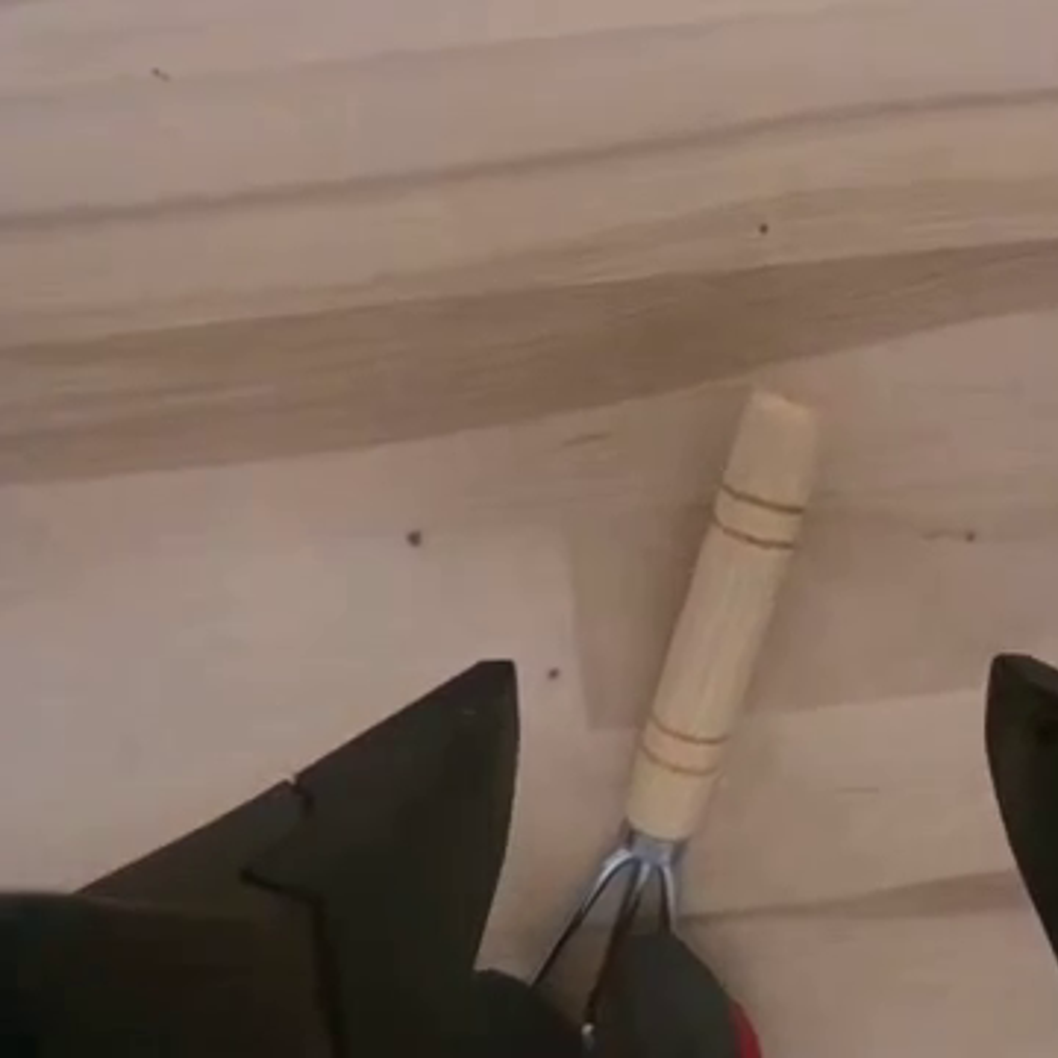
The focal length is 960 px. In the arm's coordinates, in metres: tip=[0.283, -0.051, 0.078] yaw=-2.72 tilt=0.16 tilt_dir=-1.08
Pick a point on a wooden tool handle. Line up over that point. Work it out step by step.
Wooden tool handle: at (765, 489)
Spot straight below the gripper: (727, 548)
Gap right in the image ~ 0.007 m
Gap up in the image ~ 0.011 m
Image right, in the arm's axes = (cos(yaw), sin(yaw)) = (cos(-2.72), sin(-2.72)) = (-0.912, -0.409)
Image up, in the arm's axes = (-sin(yaw), cos(yaw)) = (0.409, -0.912)
Move = gap right * image right + gap up * image up = 0.007 * (-0.912, -0.409) + 0.011 * (0.409, -0.912) = (-0.002, -0.013) m
Target = tip + move = (0.283, -0.051) + (-0.002, -0.013) = (0.281, -0.064) m
Distance to move = sqrt((-0.002)**2 + (-0.013)**2) = 0.013 m
Lined up already (within 0.02 m)? 0.013 < 0.02, so yes
